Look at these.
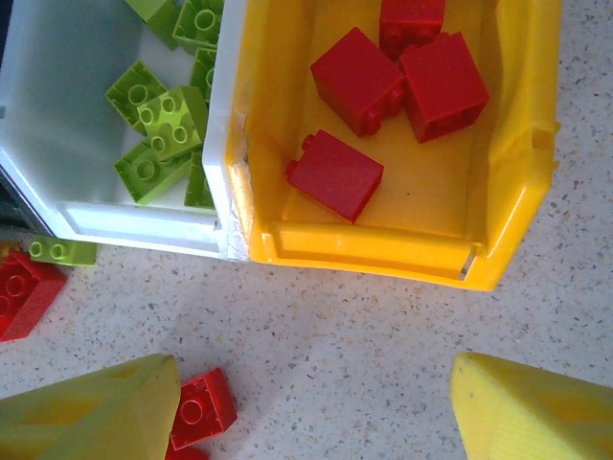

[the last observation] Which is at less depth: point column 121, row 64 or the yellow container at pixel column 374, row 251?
the yellow container at pixel column 374, row 251
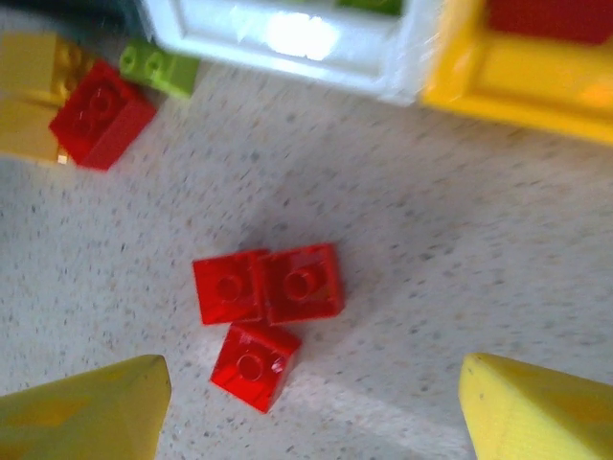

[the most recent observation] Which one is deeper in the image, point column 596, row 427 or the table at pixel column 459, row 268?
the table at pixel column 459, row 268
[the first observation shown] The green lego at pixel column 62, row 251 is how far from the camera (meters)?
approx. 0.226 metres
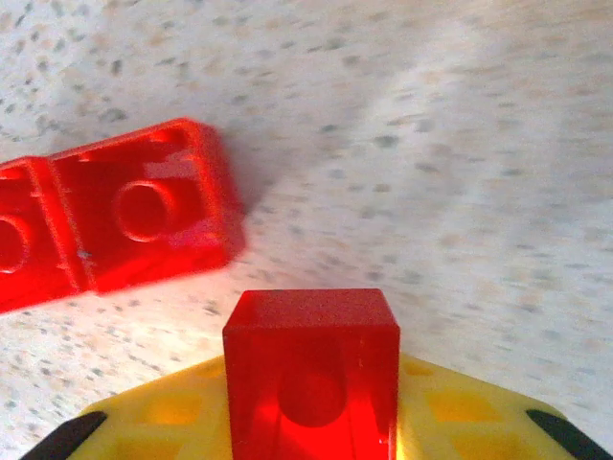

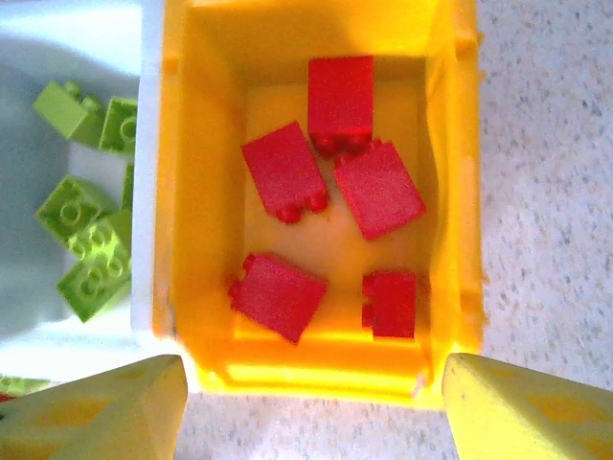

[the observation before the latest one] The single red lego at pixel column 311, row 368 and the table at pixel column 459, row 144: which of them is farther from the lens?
the table
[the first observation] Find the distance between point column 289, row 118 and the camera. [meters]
approx. 0.198 metres
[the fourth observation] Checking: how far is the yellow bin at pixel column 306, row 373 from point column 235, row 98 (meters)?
approx. 0.145 metres
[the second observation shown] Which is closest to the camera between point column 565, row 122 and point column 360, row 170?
point column 565, row 122
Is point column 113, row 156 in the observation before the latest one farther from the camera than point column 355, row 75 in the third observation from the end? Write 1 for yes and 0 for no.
0
